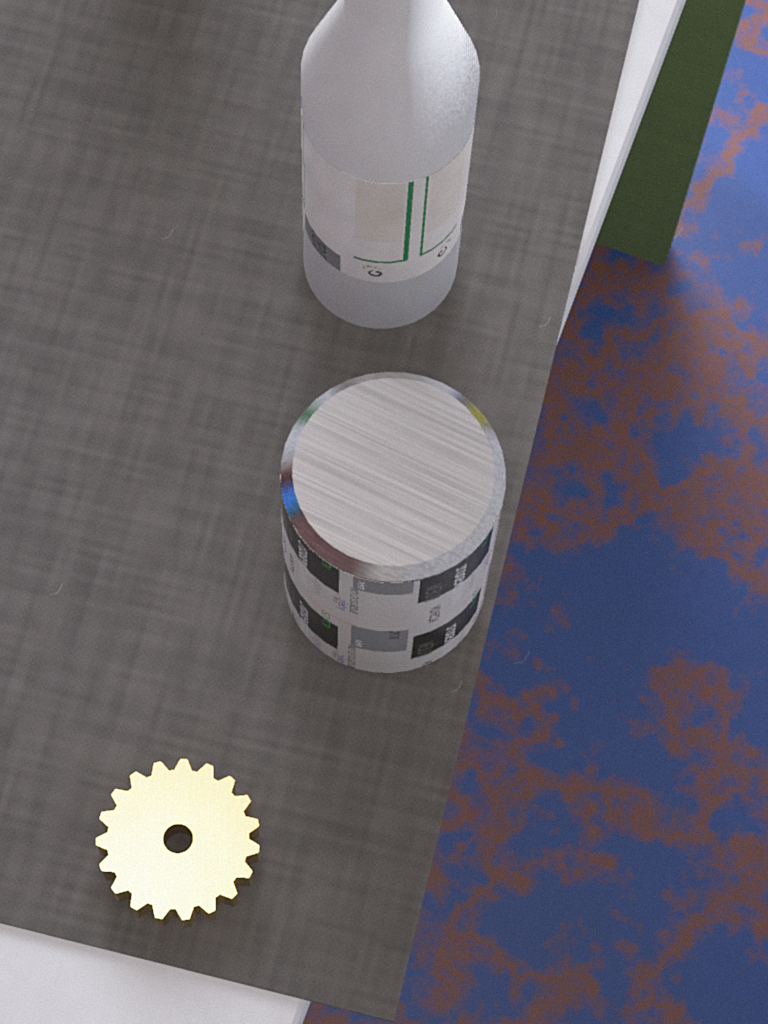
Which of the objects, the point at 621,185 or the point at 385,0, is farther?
the point at 621,185

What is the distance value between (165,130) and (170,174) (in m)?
0.02

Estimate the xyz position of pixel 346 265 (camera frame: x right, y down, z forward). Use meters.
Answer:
(-0.014, -0.090, 0.858)

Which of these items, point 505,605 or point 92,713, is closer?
point 92,713

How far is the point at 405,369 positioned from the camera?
0.90 metres

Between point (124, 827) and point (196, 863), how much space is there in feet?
0.09

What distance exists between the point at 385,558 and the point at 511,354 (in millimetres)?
173

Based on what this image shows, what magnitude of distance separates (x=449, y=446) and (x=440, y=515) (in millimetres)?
24

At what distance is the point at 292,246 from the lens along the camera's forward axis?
2.994 ft

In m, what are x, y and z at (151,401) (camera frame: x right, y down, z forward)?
(-0.088, -0.042, 0.888)

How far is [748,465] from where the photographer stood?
176.9 cm

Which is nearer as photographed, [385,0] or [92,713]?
[385,0]

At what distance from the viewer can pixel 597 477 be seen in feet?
5.78

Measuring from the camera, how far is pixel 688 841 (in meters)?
1.67

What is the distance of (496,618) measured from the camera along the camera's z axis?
5.646 ft

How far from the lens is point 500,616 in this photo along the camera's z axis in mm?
1722

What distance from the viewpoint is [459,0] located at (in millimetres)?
954
